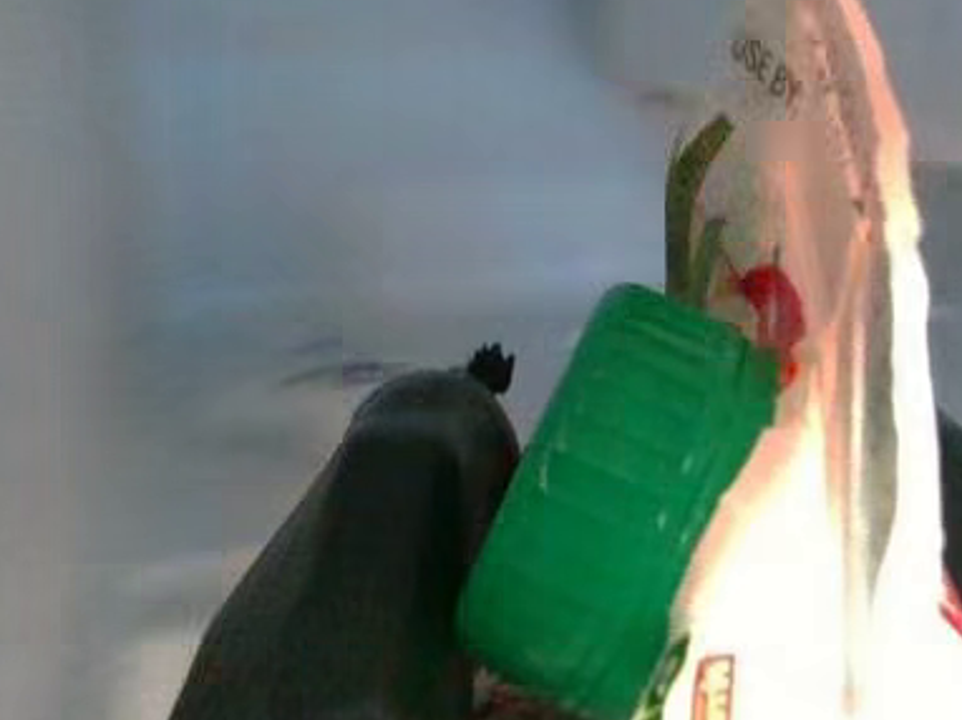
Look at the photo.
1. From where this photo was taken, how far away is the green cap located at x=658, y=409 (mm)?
About 66 millimeters.
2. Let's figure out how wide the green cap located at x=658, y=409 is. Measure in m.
About 0.012 meters.
